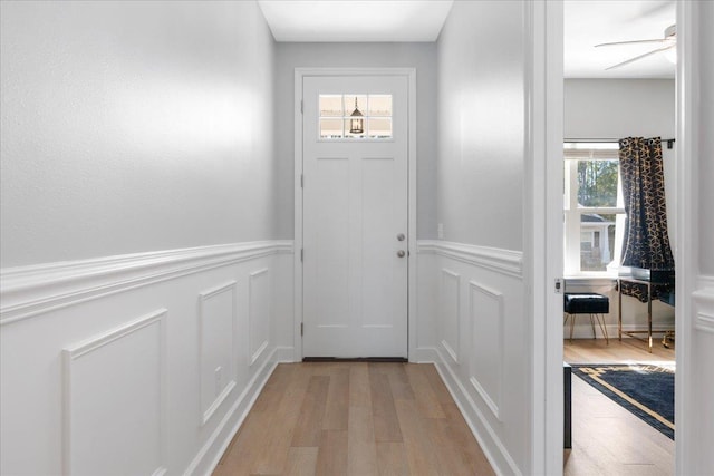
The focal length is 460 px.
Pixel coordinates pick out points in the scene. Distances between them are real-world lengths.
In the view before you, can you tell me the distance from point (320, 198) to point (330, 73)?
1034mm

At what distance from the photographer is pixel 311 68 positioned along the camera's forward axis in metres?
3.79

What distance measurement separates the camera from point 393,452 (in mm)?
2242

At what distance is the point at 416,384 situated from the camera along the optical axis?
3.25 meters

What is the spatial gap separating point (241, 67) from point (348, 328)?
7.06 ft

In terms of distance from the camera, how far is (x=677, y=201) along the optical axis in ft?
3.40

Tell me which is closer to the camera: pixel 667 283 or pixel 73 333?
pixel 73 333

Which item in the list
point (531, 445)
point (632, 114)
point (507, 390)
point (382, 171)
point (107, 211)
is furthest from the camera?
point (632, 114)

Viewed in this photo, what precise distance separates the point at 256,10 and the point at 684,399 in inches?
122

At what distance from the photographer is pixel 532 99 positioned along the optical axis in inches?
66.7

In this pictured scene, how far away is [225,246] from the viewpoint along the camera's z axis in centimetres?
229

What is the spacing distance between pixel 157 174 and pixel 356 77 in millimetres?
2632

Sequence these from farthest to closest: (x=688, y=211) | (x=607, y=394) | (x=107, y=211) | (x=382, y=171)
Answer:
(x=382, y=171) → (x=607, y=394) → (x=107, y=211) → (x=688, y=211)

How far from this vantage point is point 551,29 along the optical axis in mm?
1673

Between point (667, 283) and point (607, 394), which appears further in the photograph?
point (667, 283)

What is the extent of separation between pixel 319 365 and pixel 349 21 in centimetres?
262

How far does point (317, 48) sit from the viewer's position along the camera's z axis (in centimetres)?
379

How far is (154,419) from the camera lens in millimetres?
1505

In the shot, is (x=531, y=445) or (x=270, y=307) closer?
(x=531, y=445)

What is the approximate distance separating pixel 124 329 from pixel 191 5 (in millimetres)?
1314

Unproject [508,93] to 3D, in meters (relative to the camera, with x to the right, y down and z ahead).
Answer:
(0.65, -0.62, 2.00)

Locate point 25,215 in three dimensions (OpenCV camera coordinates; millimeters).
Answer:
(-643, -43, 899)

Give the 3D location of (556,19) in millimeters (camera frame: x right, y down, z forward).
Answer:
(717, -787, 1671)
